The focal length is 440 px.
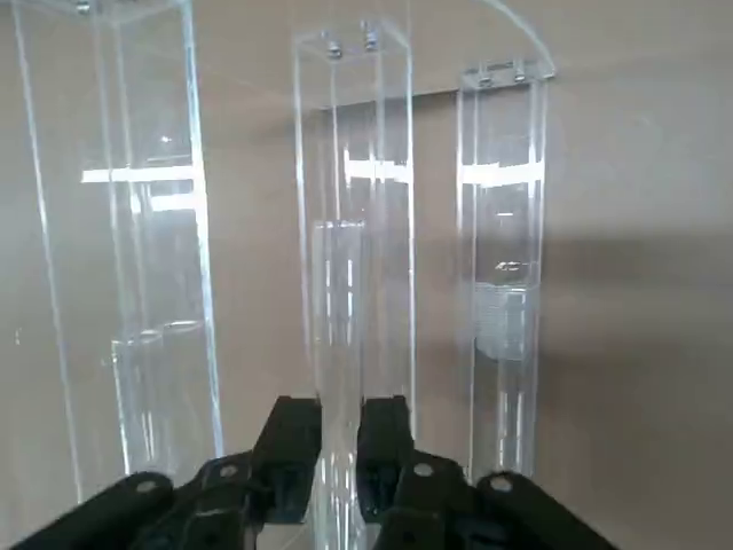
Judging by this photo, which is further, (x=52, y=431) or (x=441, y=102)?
(x=52, y=431)

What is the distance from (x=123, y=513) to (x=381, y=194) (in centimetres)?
24.6

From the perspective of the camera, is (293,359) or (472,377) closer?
(472,377)

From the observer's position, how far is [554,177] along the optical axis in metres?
0.26

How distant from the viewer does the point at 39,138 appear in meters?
0.47

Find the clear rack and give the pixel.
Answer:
(412,262)

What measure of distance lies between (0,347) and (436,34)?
61.8cm

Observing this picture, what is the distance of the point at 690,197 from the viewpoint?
0.757ft

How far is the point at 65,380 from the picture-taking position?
0.51 meters

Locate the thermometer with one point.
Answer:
[339, 311]

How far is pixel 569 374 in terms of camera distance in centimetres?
27.0

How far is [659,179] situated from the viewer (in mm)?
235

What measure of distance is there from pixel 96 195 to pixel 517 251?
15.91 inches

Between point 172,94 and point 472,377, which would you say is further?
point 172,94

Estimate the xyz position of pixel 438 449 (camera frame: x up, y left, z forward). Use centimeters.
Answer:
(-12.1, -4.8, 31.5)

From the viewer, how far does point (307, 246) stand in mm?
334

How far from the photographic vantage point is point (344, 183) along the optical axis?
31.1 cm

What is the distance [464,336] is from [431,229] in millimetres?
74

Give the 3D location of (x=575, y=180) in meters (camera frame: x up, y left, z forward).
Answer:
(0.057, -0.118, 0.253)
